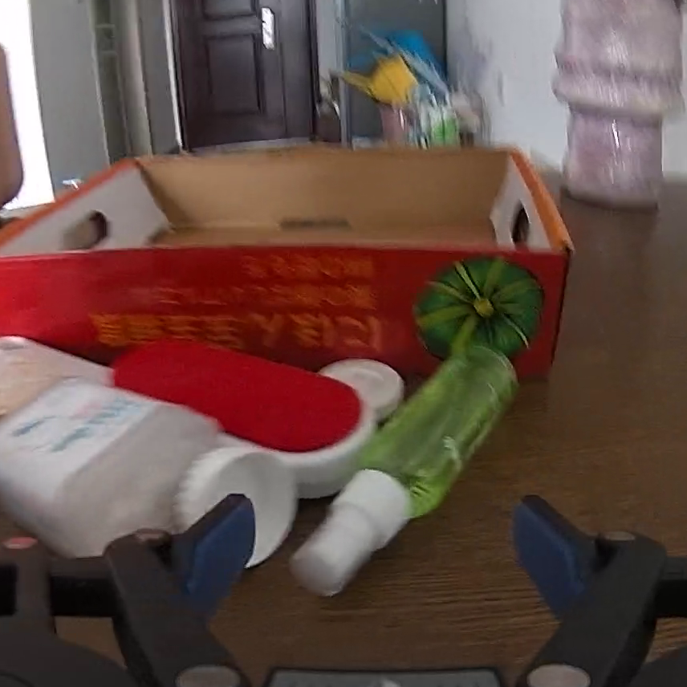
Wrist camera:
**Question:** If a text caption were centered exactly between the white lid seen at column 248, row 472 and the green bottle seen at column 408, row 468, on which side of the caption would the green bottle seen at column 408, row 468 be: right or left?
**Answer:** right

**Question:** After releasing the white lid, which way in the camera image should the wrist move to get to the green bottle seen at column 408, row 468, left or right?
**Answer:** right

